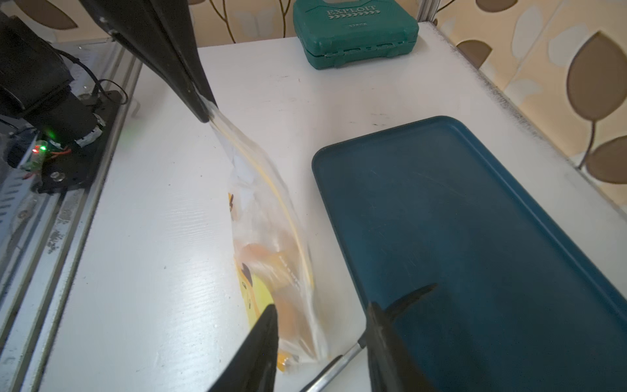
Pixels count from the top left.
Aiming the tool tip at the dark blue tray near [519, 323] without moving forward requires 21 cm right and 13 cm down.
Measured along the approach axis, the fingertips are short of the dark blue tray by 9 cm.
